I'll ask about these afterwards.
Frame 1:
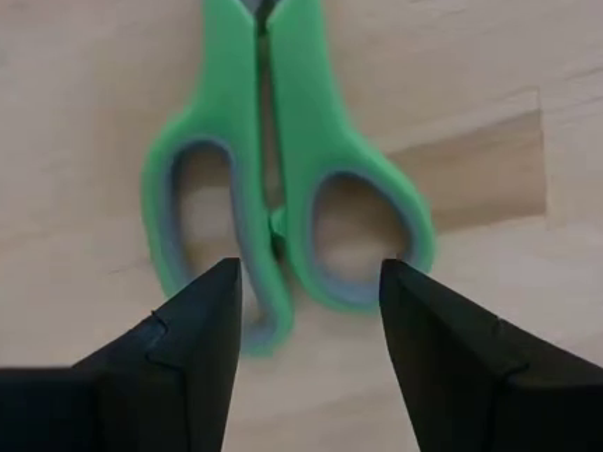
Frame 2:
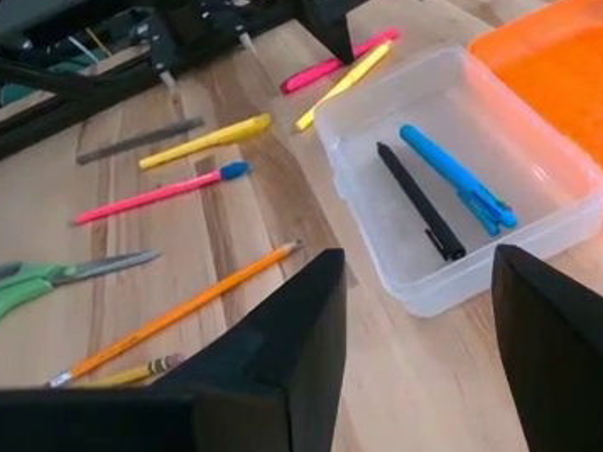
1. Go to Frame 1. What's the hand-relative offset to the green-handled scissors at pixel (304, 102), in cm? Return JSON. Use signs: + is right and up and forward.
{"right_cm": -0.4, "up_cm": 4.1, "forward_cm": 1.0}
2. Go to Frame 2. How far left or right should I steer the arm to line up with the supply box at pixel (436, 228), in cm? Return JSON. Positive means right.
{"right_cm": 3.4}
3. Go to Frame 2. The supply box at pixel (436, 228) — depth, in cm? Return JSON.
{"result_cm": 34.0}
